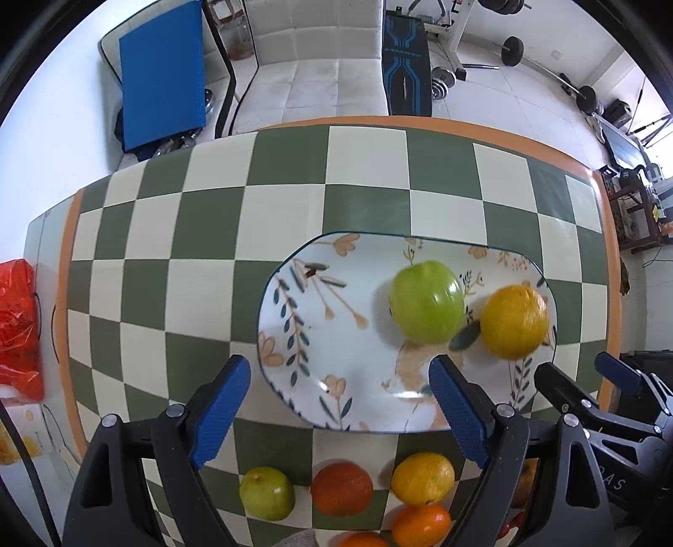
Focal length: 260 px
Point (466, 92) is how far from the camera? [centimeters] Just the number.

104.4

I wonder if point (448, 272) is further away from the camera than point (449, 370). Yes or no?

yes

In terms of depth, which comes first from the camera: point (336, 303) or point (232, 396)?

point (232, 396)

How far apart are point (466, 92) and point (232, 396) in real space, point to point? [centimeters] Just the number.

169.5

